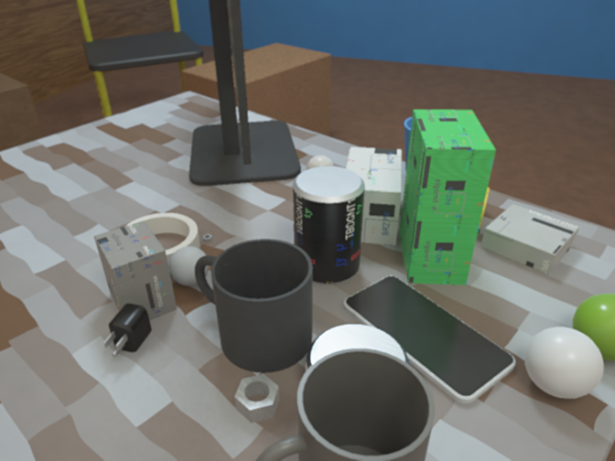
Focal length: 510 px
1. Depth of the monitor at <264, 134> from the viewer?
approximately 34.3 in
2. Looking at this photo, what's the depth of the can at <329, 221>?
approximately 19.8 in
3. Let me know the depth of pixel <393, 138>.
approximately 93.6 in
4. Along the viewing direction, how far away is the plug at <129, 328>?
approximately 17.7 in
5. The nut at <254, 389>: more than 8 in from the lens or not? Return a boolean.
true
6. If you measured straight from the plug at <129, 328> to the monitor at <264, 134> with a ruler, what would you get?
approximately 19.7 in
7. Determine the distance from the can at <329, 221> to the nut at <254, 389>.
approximately 6.9 in
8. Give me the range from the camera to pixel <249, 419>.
approximately 16.0 in
